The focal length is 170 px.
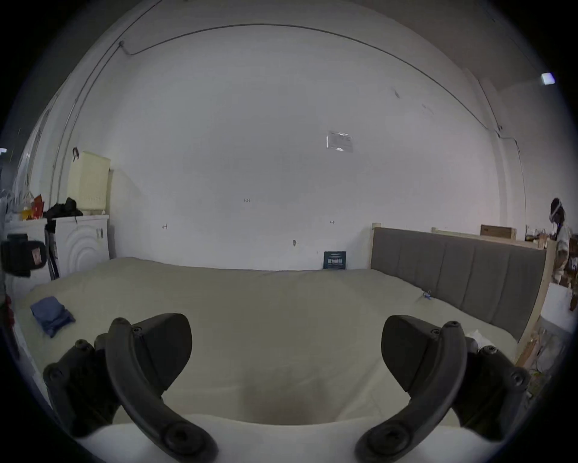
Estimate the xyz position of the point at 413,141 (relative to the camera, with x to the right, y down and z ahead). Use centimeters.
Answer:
(124.1, -90.5, 126.2)

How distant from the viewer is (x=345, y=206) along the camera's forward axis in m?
1.210

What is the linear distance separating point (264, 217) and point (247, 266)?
1.174ft

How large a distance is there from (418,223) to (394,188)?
44.2cm

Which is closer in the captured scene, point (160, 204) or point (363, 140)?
point (160, 204)

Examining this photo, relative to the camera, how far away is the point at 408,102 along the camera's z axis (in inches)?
48.29

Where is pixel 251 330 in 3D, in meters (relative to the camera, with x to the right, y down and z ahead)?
(-0.114, 0.298, 0.457)

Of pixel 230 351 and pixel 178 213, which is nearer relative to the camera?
pixel 230 351

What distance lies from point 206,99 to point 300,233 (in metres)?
1.331

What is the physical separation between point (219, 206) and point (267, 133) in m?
0.629

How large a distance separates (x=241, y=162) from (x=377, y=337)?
47.62 inches

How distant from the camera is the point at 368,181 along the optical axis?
1.221 meters

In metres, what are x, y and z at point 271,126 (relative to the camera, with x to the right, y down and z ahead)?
(-0.132, -0.773, 1.099)

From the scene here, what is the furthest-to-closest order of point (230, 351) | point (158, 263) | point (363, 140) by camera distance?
point (363, 140), point (158, 263), point (230, 351)

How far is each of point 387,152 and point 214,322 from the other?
1.661 meters

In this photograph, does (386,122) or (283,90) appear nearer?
(283,90)

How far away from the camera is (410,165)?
127.0 centimetres

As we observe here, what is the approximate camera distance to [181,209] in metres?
1.064

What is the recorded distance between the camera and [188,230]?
1.080m

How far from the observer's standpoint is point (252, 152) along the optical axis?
1.101m

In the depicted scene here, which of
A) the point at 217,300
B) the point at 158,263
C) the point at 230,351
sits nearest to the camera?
the point at 230,351

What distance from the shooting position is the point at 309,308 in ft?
2.005

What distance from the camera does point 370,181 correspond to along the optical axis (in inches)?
48.18
